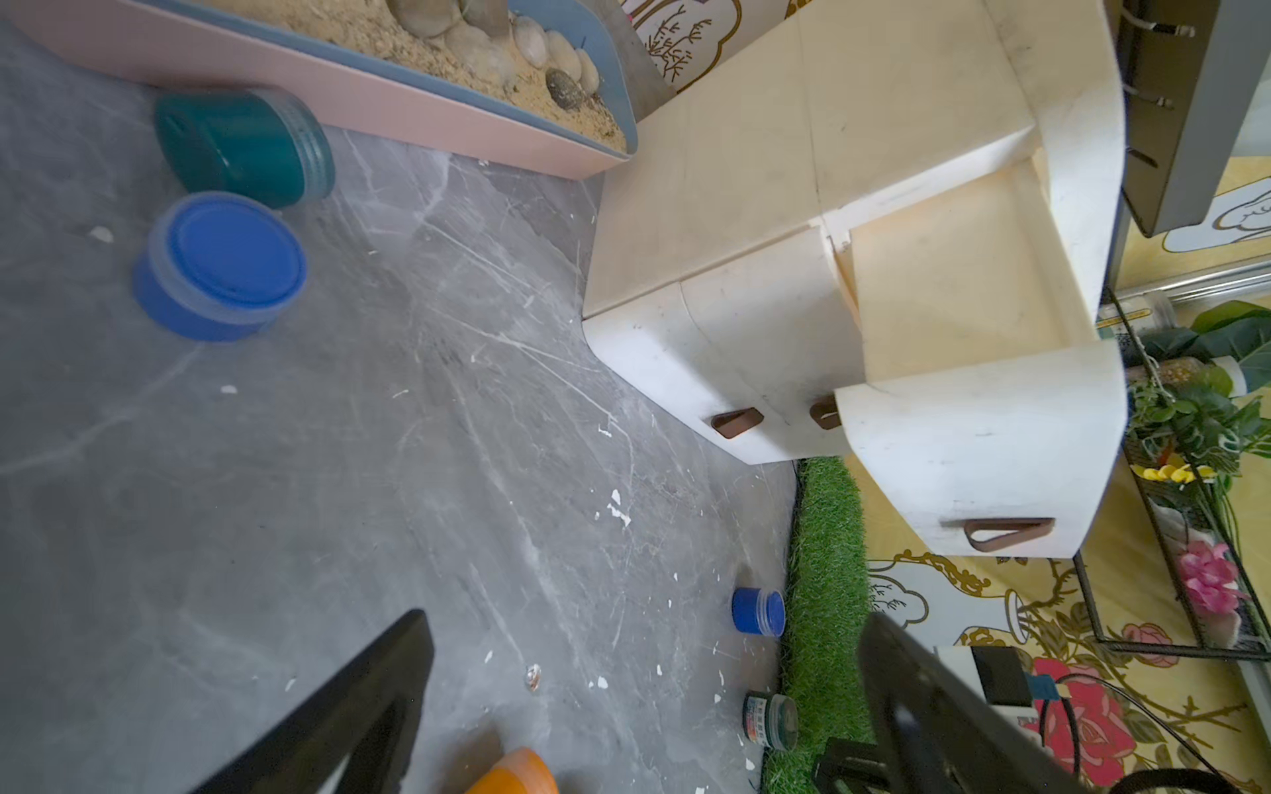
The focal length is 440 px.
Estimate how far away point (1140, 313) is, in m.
0.603
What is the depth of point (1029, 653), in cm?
61.9
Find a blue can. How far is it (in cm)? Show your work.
Location: (218, 274)
Edge pixels: (163, 325), (271, 212)
Size in the image = sqrt((271 - 163)**2 + (325 - 212)**2) = 156 px
Physical size ~ 4.4 cm
Distance = focal length * physical size / size in the image = 440 * 4.4 / 156 = 12.4 cm
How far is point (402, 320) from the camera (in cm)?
19.4
